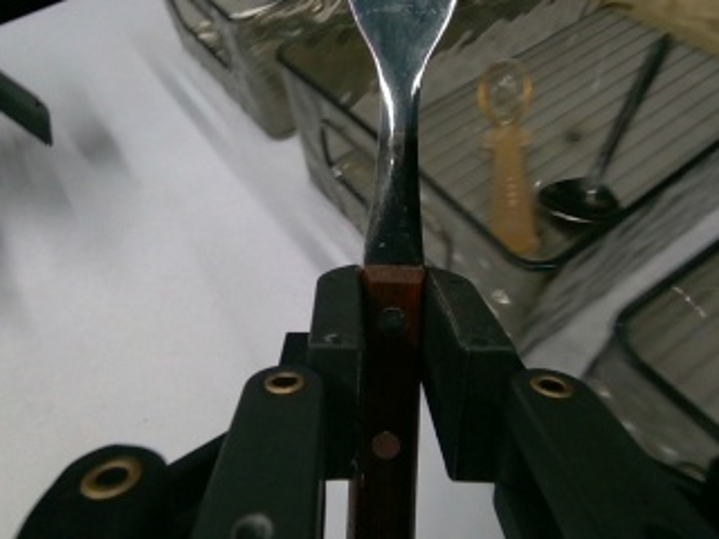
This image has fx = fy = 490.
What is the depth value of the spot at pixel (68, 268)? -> about 25.3 cm
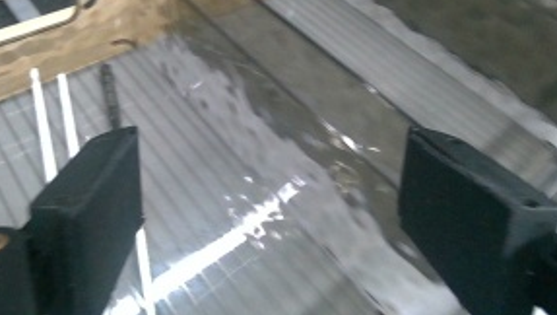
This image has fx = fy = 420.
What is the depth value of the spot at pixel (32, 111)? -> about 24.1 cm
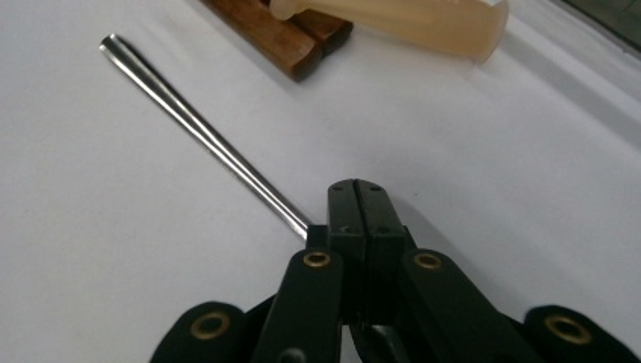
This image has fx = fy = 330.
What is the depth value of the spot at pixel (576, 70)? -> about 11.9 cm
